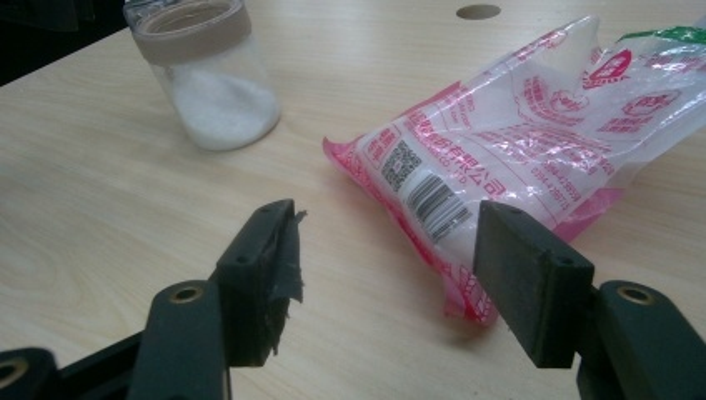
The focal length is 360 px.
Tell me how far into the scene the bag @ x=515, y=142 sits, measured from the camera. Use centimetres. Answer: 16.4 cm
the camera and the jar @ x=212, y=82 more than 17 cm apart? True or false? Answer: true
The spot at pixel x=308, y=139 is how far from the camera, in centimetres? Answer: 28.6 cm
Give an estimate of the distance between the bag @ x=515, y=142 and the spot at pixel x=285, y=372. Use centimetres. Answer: 14.6 cm
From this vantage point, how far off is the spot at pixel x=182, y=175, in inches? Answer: 11.1 in
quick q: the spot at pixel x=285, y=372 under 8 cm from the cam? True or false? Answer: false
